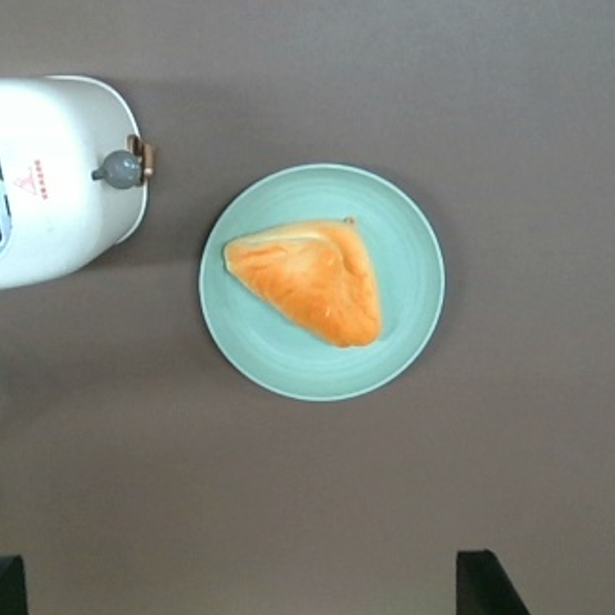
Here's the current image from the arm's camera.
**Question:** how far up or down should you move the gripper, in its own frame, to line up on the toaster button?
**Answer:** Up by 94mm

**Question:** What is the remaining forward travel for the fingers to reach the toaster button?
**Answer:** 310mm

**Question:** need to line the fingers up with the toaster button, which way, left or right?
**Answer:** Left

